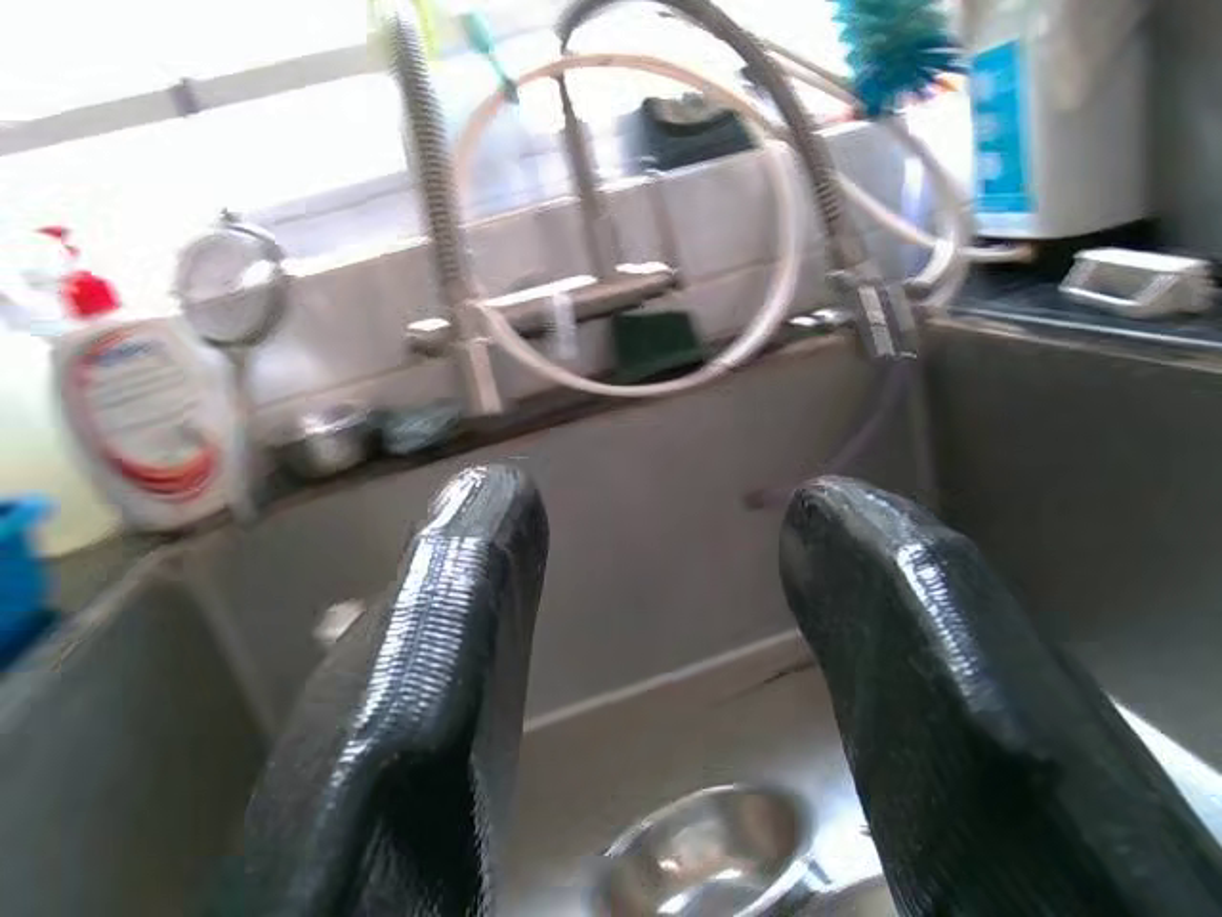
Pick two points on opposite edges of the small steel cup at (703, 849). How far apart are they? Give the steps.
True size ≈ 10.2 cm
Edges: (608, 849), (806, 849)
Apparent size = 806 - 608 = 198 px
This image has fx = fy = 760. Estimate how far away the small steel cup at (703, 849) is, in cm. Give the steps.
Distance = focal length · true size / apparent size = 760 · 10.2 / 198 = 39.2 cm
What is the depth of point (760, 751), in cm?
47.9
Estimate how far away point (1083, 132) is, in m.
0.438
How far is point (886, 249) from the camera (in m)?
0.516
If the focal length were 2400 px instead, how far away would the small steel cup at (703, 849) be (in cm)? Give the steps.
Distance = focal length · true size / apparent size = 2400 · 10.2 / 198 = 123.6 cm
